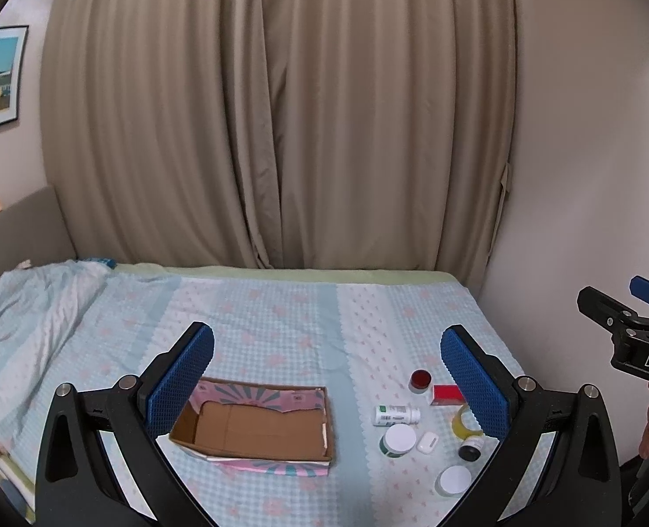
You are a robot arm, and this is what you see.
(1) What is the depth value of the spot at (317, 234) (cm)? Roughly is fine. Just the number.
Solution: 99
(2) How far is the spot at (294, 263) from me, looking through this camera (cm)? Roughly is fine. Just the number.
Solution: 109
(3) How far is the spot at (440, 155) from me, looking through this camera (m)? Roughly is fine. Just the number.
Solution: 0.79
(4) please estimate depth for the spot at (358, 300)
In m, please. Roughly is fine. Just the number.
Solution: 1.00
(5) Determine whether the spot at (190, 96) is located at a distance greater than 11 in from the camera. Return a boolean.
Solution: true
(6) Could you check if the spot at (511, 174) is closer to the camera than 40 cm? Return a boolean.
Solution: false
